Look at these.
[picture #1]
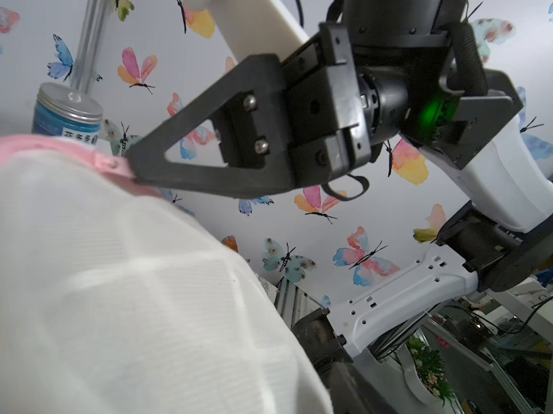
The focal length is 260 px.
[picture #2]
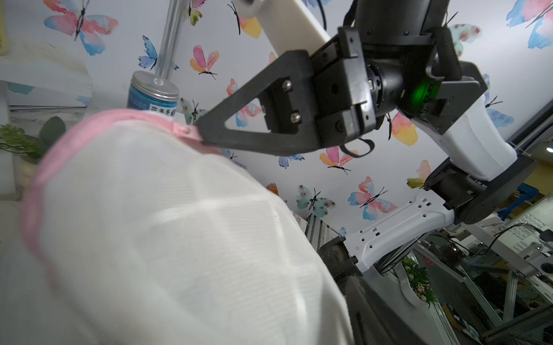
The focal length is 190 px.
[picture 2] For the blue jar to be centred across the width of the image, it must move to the right.
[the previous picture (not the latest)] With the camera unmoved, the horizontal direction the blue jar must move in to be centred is right.
